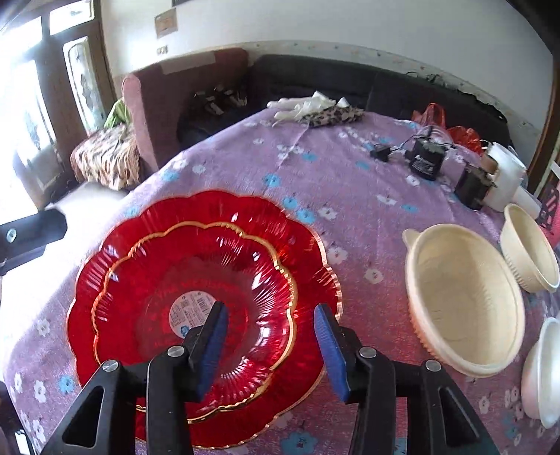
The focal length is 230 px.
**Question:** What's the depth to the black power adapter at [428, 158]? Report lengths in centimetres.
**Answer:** 30.4 cm

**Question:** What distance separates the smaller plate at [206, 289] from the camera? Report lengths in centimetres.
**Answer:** 18.1 cm

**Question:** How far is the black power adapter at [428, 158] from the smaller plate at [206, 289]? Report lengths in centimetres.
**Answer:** 36.8 cm

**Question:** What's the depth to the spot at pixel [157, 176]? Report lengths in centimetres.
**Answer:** 30.1 cm

